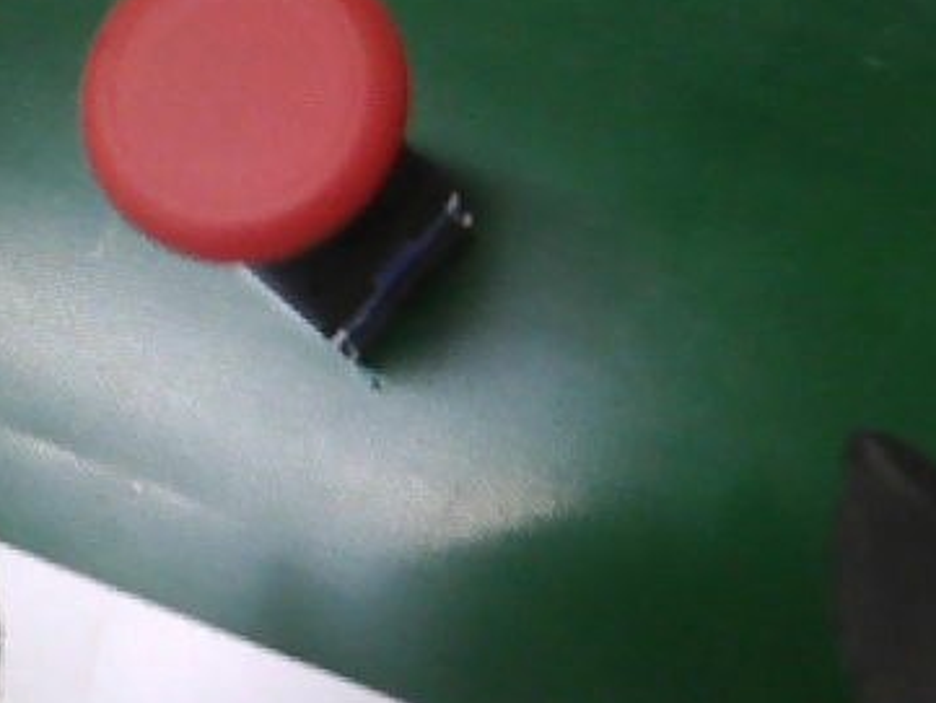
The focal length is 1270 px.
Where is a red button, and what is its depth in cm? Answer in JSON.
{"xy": [242, 99], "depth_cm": 14.0}
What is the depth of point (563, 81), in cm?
21.7
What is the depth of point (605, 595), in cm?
19.6
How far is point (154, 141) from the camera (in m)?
0.140
